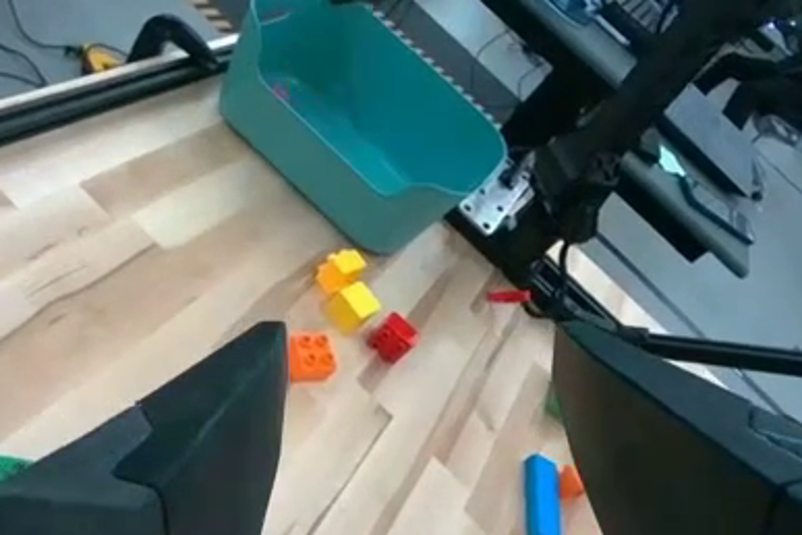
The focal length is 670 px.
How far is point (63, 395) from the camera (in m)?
0.415
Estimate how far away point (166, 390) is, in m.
0.080
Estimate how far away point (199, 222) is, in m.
0.568
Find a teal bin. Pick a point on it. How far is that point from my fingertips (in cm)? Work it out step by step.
Where the fingertips would meet: pixel (424, 348), depth ~ 11.0 cm
Teal bin: pixel (340, 106), depth ~ 78.1 cm
Forward = object depth - fingertip depth = 78.1 - 11.0 = 67.1 cm
Right of the fingertips ~ -3.5 cm
Down from the fingertips ~ -16.3 cm
Total distance = sqrt(forward**2 + right**2 + down**2) = sqrt(67.1**2 + (-3.5)**2 + (-16.3)**2) = 69.1 cm
